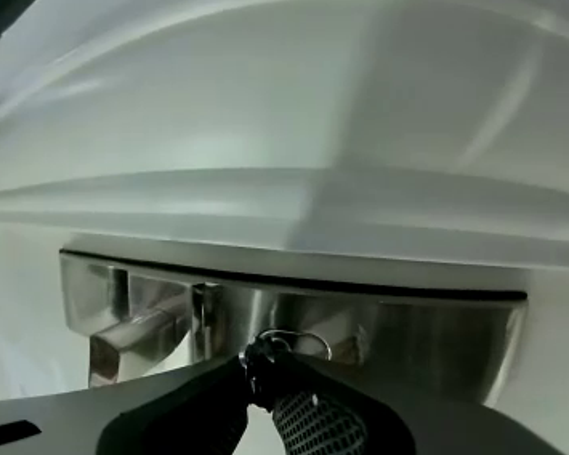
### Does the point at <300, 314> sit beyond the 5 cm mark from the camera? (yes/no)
Yes.

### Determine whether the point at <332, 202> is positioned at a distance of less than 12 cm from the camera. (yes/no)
Yes.

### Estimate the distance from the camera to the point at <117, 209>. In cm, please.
10.7 cm.

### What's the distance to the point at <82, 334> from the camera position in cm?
15.8 cm.

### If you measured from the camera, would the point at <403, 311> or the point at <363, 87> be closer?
The point at <363, 87>.

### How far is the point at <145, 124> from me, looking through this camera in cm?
9.2 cm.

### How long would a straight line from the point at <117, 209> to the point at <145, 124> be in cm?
4.7 cm.

